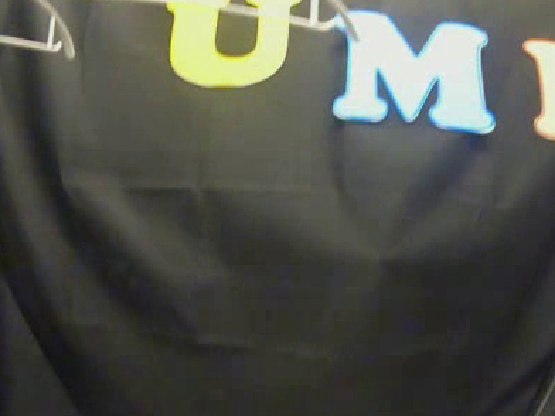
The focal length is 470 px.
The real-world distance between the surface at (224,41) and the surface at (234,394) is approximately 97.8cm.
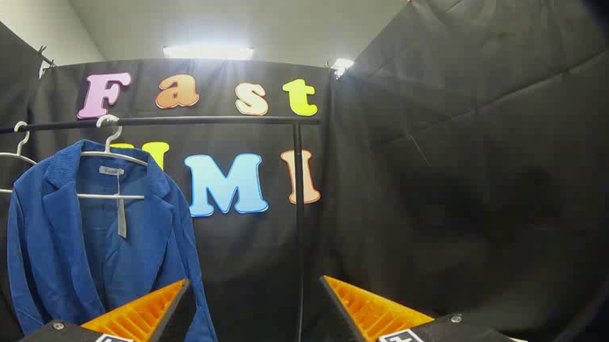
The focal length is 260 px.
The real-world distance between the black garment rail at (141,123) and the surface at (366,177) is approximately 91.6cm.
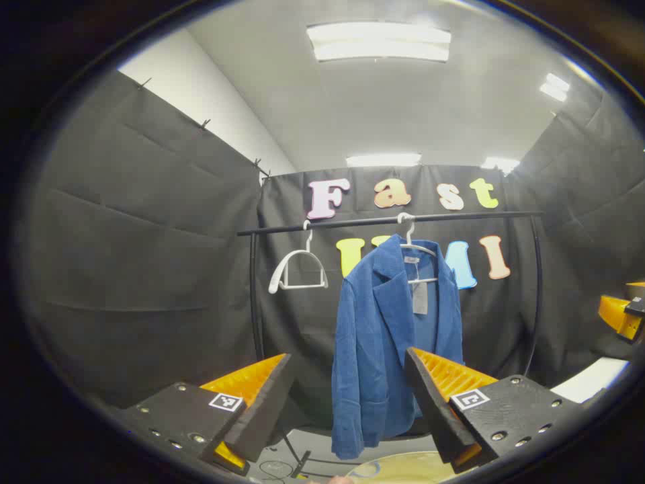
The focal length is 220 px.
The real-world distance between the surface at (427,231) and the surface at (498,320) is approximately 78.2cm.
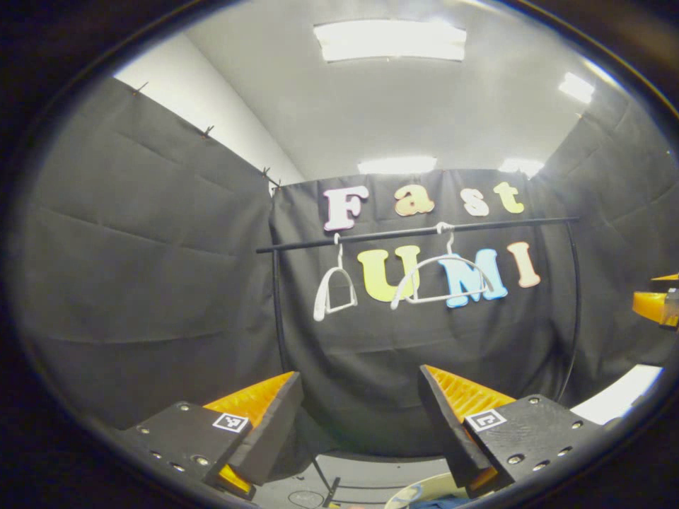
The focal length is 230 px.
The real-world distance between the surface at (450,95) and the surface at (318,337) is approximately 252.3cm.
